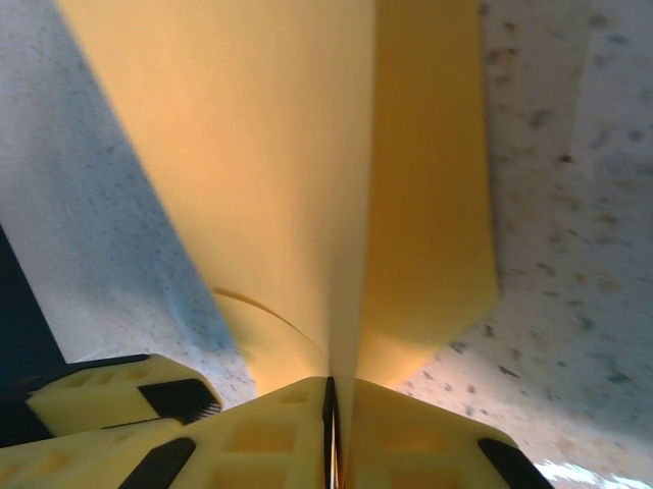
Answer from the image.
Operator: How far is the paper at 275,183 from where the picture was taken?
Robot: The camera is 11.9 cm from the paper at 275,183.
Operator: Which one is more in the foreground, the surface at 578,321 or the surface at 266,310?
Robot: The surface at 578,321 is closer.
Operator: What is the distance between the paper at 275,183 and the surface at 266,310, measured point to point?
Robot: Just about 5.2 cm.
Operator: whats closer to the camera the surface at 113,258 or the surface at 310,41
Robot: The surface at 310,41, it seems.
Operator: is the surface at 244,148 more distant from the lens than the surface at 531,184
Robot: yep
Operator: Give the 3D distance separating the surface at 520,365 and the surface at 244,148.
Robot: I get 9.5 cm.
